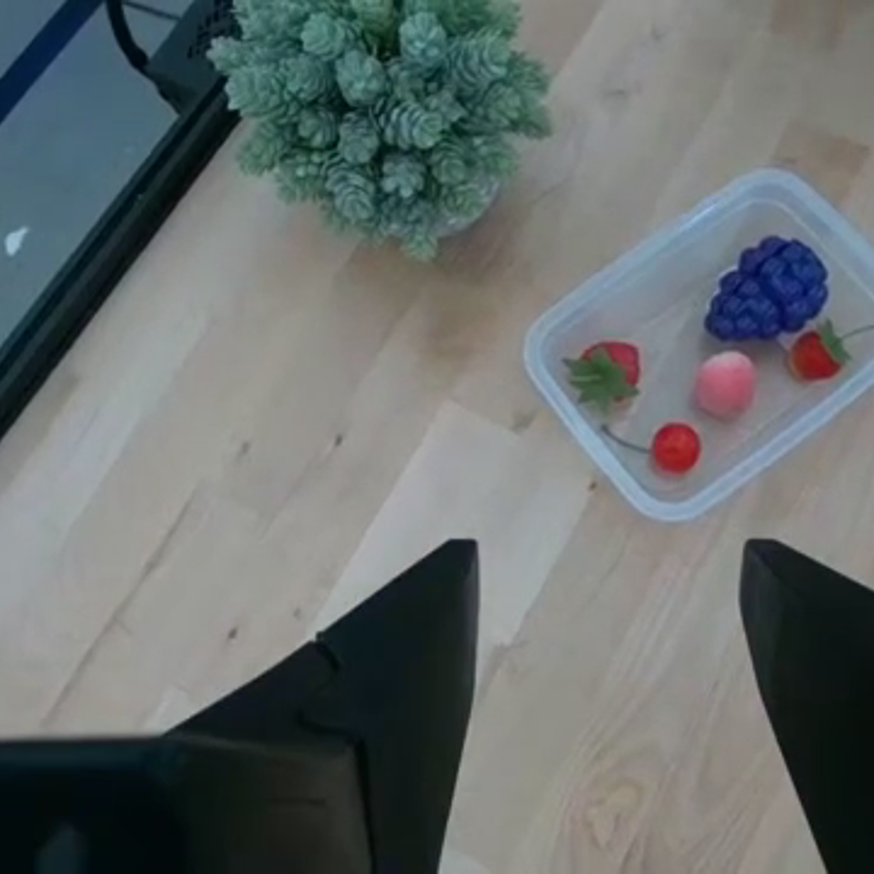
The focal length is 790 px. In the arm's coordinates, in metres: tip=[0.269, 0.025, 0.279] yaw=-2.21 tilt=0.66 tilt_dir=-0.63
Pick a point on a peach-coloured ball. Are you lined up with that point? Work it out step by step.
Peach-coloured ball: at (724, 377)
Going straight down, the gripper lands at: (573, 662)
Error right in the image ~ 0.077 m
Error up in the image ~ 0.137 m
Image right, in the arm's axes = (cos(yaw), sin(yaw)) = (cos(-2.21), sin(-2.21)) = (-0.597, -0.803)
Image up, in the arm's axes = (-sin(yaw), cos(yaw)) = (0.803, -0.597)
Move = error right * image right + error up * image up = 0.077 * (-0.597, -0.803) + 0.137 * (0.803, -0.597) = (0.064, -0.144) m
New position = tip + move = (0.269, 0.025) + (0.064, -0.144) = (0.333, -0.119) m
Length of the move = sqrt(0.064**2 + (-0.144)**2) = 0.158 m
Lined up (within 0.02 m)? 0.158 >= 0.02, so no
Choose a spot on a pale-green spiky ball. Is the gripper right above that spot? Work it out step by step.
Pale-green spiky ball: at (384, 88)
Going straight down, the gripper lands at: (573, 662)
Error right in the image ~ -0.081 m
Error up in the image ~ 0.233 m
Image right, in the arm's axes = (cos(yaw), sin(yaw)) = (cos(-2.21), sin(-2.21)) = (-0.597, -0.803)
Image up, in the arm's axes = (-sin(yaw), cos(yaw)) = (0.803, -0.597)
Move = error right * image right + error up * image up = -0.081 * (-0.597, -0.803) + 0.233 * (0.803, -0.597) = (0.235, -0.074) m
New position = tip + move = (0.269, 0.025) + (0.235, -0.074) = (0.504, -0.049) m
Length of the move = sqrt(0.235**2 + (-0.074)**2) = 0.246 m
Lined up (within 0.02 m)? 0.246 >= 0.02, so no
